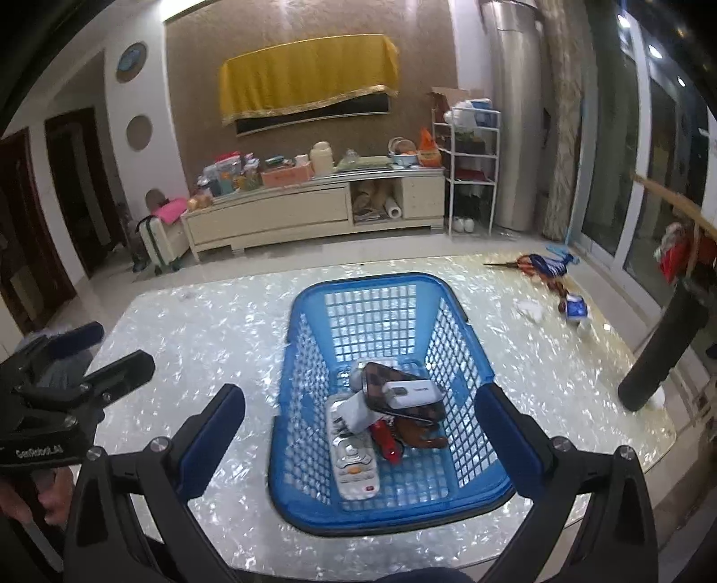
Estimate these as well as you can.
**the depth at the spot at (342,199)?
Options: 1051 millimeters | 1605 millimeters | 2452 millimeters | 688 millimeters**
1605 millimeters

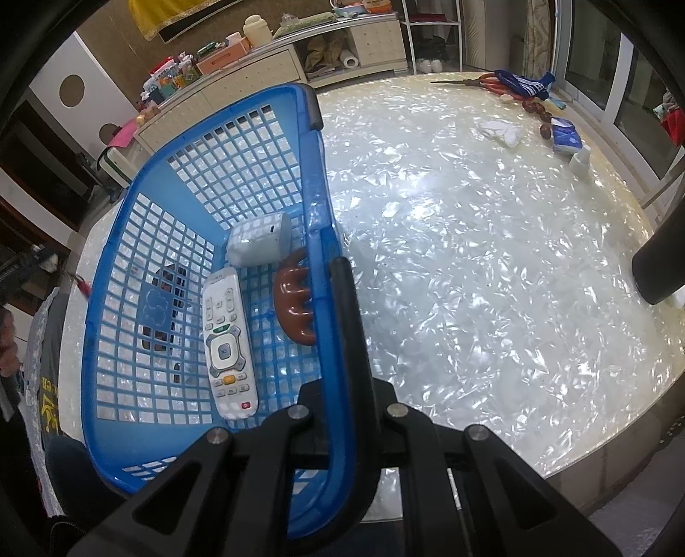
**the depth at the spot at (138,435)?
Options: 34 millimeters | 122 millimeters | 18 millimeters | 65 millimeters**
122 millimeters

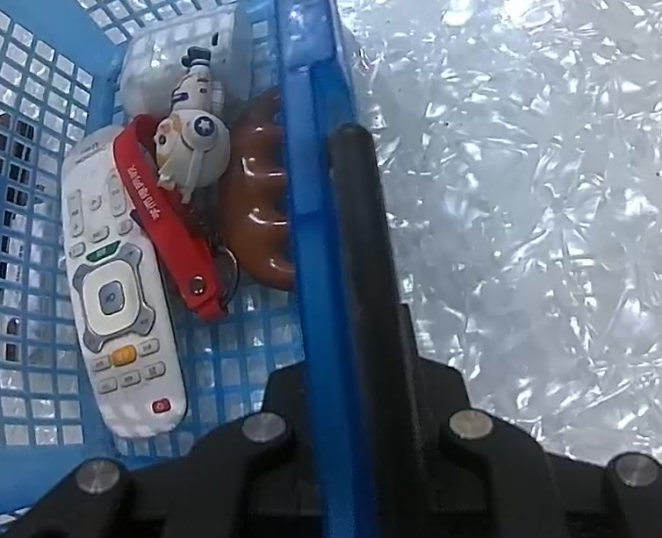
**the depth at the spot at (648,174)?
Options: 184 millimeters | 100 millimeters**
184 millimeters

